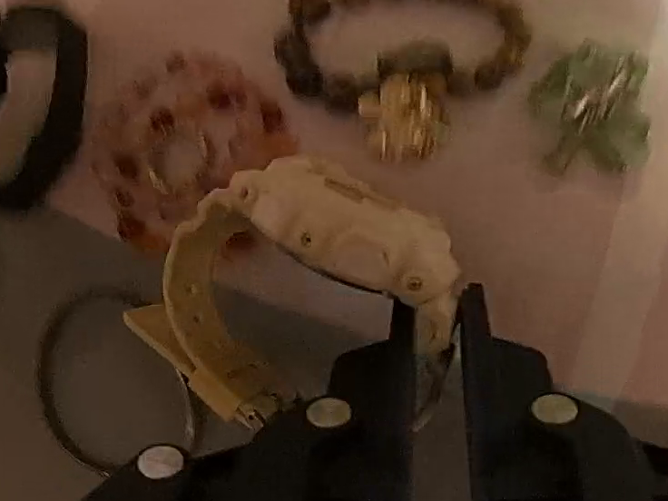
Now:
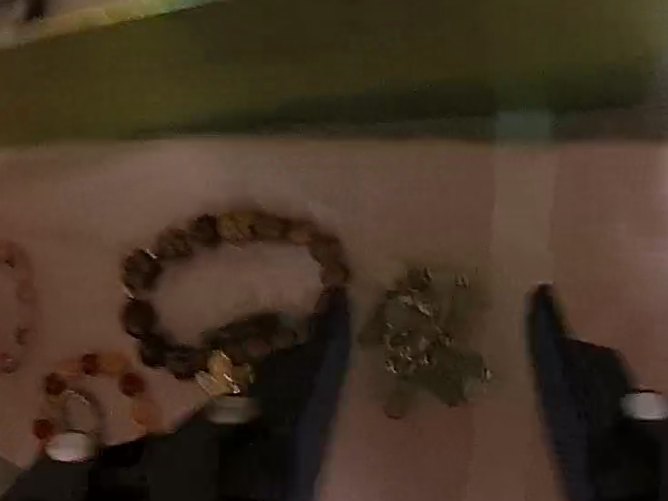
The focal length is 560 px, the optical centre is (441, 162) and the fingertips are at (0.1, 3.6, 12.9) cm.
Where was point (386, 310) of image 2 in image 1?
[568, 68]
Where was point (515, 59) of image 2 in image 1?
out of view
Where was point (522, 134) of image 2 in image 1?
out of view
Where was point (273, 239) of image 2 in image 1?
out of view
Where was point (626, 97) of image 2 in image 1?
out of view
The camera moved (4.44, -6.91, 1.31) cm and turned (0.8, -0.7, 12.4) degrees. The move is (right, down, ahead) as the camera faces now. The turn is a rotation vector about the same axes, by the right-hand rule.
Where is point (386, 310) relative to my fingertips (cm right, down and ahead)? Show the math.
Same point in image 1: (568, 68)
Lens distortion: small
Without the rotation = (568, 68) rotated by (-0.8, 0.7, -12.4) degrees = (552, 50)
Parallax in y = 50 - 310 = -260 px
Pixels from centre = 50 - 162 = -112 px
Depth = (focal length * move down - pixels from centre * move ahead) / parallax = (560 * (-6.91) - (-112) * 1.31) / (-260) = (-3869.6 - (-146.72)) / (-260) = -3722.88 / (-260) = 14.3 cm
Right of the camera = (x - centre x) * depth / focal length = (386 - 441) * 14.3 / 560 = -1.4 cm
Down from the camera = (y - centre y) * depth / focal length = (310 - 162) * 14.3 / 560 = 3.8 cm
Offset = (right, down, depth) - fingertips = (-1.4, 3.8, 14.3) - (0.1, 3.6, 12.9) = (-1.5, 0.2, 1.4) cm
Between the fingers? maybe
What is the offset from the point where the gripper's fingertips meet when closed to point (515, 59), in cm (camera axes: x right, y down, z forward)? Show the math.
Same point in image 1: out of view, so can't triangulate
Depth: about 12.6 cm
Right of the camera = (x - centre x) * depth / focal length = (515 - 441) * 12.6 / 560 = 1.7 cm
Down from the camera = (y - centre y) * depth / focal length = (59 - 162) * 12.6 / 560 = -2.3 cm
Offset = (right, down, depth) - fingertips = (1.7, -2.3, 12.6) - (0.1, 3.6, 12.9) = (1.6, -5.9, -0.3) cm
Between the fingers? no
